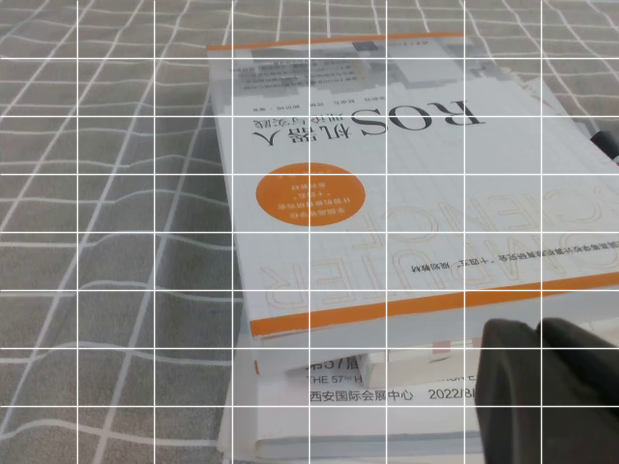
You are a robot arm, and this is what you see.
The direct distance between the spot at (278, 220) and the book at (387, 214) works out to 5.0 cm.
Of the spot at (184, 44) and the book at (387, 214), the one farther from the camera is the spot at (184, 44).
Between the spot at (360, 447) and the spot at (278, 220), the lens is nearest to the spot at (360, 447).
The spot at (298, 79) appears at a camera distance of 36.4 cm.
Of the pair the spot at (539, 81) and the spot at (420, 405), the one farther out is the spot at (539, 81).
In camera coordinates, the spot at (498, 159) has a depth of 30.1 cm.
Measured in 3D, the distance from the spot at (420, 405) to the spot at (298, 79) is 21.6 cm.
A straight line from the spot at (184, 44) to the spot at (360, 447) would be 41.3 cm long.
